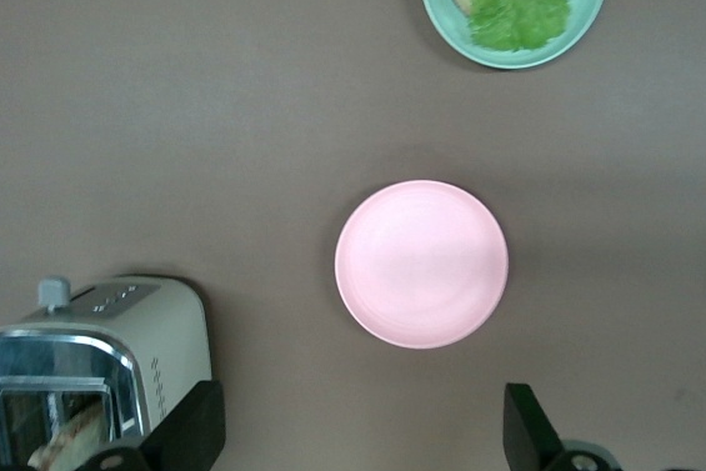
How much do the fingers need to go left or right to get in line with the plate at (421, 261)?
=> right 43 mm
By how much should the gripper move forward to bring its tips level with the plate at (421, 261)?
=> ~422 mm
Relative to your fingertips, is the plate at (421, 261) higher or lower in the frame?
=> higher
